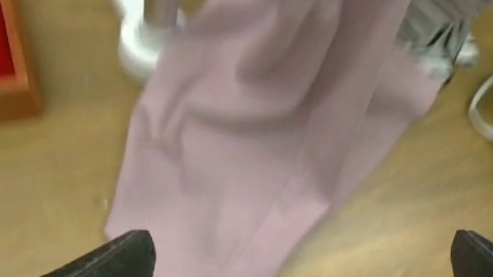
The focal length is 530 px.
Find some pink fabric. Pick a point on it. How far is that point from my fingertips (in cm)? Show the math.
Where the fingertips would meet: pixel (301, 244), depth ~ 14.9 cm
Pink fabric: pixel (285, 90), depth ~ 35.5 cm
Forward = object depth - fingertip depth = 35.5 - 14.9 = 20.6 cm
Right of the fingertips ~ -1.9 cm
Down from the fingertips ~ -7.7 cm
Straight-line distance = sqrt(forward**2 + right**2 + down**2) = sqrt(20.6**2 + (-1.9)**2 + (-7.7)**2) = 22.1 cm
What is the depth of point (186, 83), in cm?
40.6
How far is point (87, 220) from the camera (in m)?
0.378
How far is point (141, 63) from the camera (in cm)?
40.3
